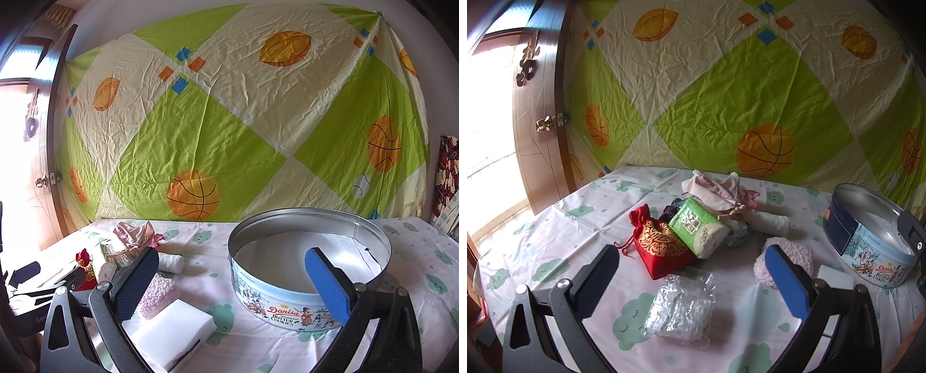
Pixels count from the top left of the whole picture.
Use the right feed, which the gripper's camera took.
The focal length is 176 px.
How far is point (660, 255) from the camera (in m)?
0.19
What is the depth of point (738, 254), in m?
0.22
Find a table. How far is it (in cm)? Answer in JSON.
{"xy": [553, 229], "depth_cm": 25.4}
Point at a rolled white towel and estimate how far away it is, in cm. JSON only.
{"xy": [768, 222], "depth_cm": 24.7}
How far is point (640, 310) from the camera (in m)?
0.15
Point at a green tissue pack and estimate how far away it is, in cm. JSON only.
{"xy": [698, 228], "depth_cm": 20.8}
